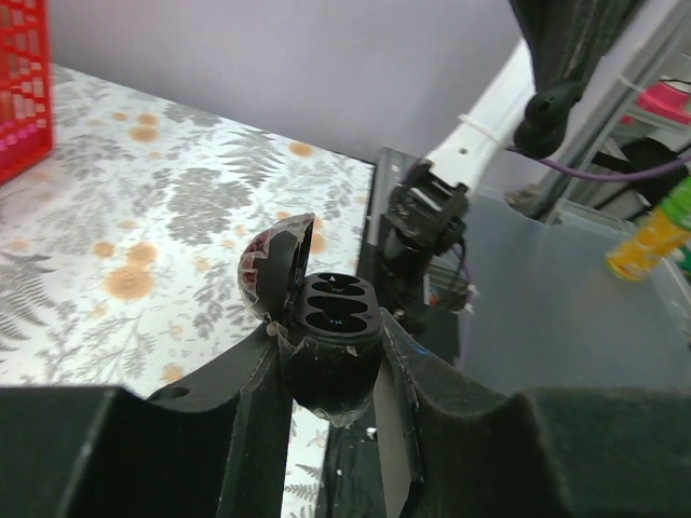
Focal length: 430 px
Pixel (409, 80) appears at a camera distance of 66.7cm.
The real-world distance between pixel (365, 498) and pixel (172, 350) is approximately 37.5cm.
When pixel (365, 498) and pixel (647, 133) are compared by camera distance, the farther is pixel (647, 133).
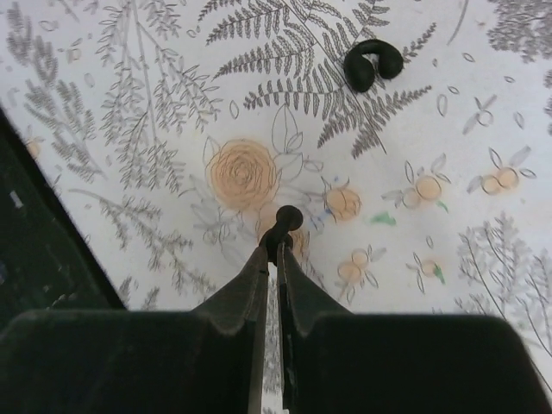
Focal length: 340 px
Pixel (232, 173) appears at a camera distance of 19.1cm.
The real-world distance between pixel (318, 220) and pixel (78, 126) is approximately 15.5cm.
When pixel (298, 45) and pixel (78, 126) are compared by camera distance, the farther is pixel (78, 126).
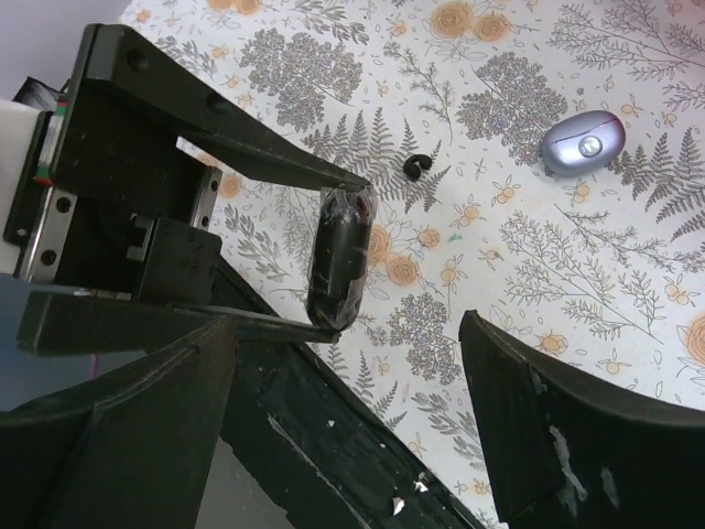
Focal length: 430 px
Pixel (224, 67) appears at a camera distance of 49.9cm.
The real-world distance between pixel (256, 20) and pixel (224, 67) is approximately 6.6cm.
When pixel (400, 288) and pixel (256, 20) are compared by camera distance, the farther is pixel (256, 20).
